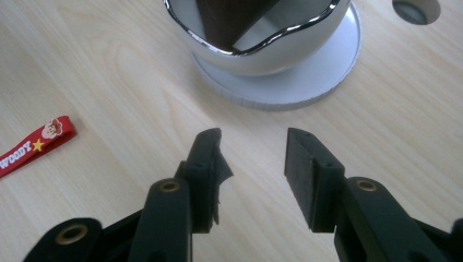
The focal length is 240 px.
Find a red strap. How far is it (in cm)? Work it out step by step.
Pixel: (57, 132)
Edge pixels: (28, 136), (39, 156)
Size in the image = √((39 − 28)² + (156 − 136)²) = 23 px
Actual size ≈ 1.8 cm
Depth = focal length × actual size ÷ size in the image = 240 × 1.8 ÷ 23 = 18.8 cm
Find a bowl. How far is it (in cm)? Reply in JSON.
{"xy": [298, 24], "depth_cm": 13.5}
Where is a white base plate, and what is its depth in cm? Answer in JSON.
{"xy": [286, 90], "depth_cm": 20.0}
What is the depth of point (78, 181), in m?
0.196
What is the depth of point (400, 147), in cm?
19.9
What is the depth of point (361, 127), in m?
0.204
